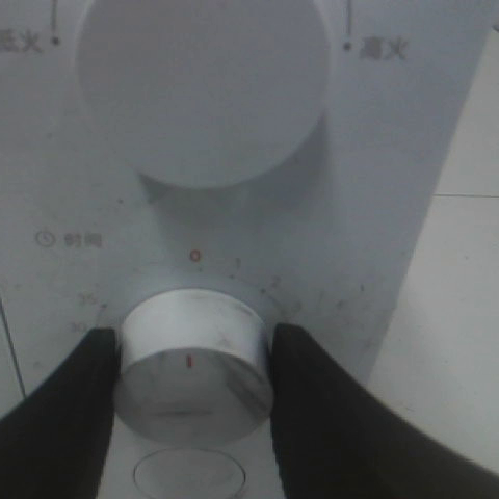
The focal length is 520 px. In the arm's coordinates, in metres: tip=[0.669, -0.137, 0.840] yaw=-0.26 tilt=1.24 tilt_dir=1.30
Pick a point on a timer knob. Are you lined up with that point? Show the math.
Timer knob: at (191, 369)
Where the gripper would land if it went straight down: (191, 364)
Offset right in the image ≈ -0.001 m
Offset up in the image ≈ -0.009 m
Image right, in the arm's axes = (cos(yaw), sin(yaw)) = (cos(-0.26), sin(-0.26)) = (0.966, -0.257)
Image up, in the arm's axes = (-sin(yaw), cos(yaw)) = (0.257, 0.966)
Move = offset right × image right + offset up × image up = -0.001 × (0.966, -0.257) + (-0.009) × (0.257, 0.966) = (-0.003, -0.008) m
New position = tip + move = (0.669, -0.137) + (-0.003, -0.008) = (0.666, -0.145) m
Distance to move = √((-0.003)² + (-0.008)²) = 0.009 m
Lined up (within 0.02 m)? 0.009 < 0.02, so yes
